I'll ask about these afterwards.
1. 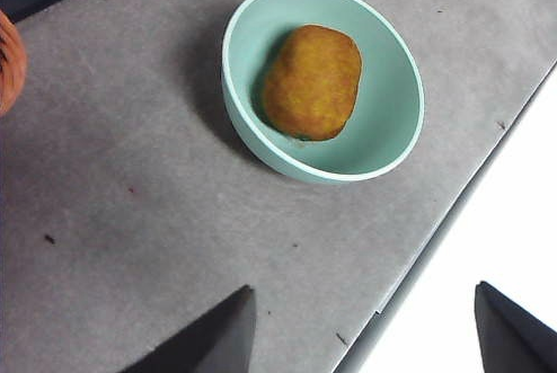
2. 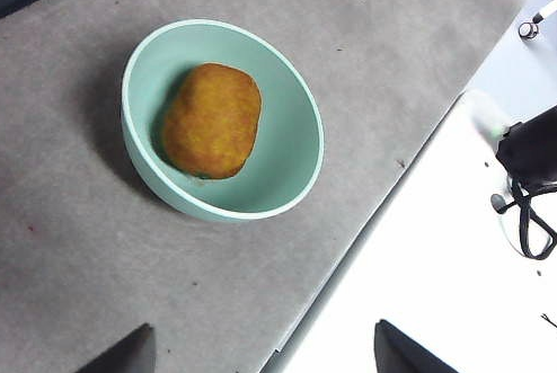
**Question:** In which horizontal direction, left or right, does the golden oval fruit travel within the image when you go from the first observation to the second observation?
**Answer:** Left

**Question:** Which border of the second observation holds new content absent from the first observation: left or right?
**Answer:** Right

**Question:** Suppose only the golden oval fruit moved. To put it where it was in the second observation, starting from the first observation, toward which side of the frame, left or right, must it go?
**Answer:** Left

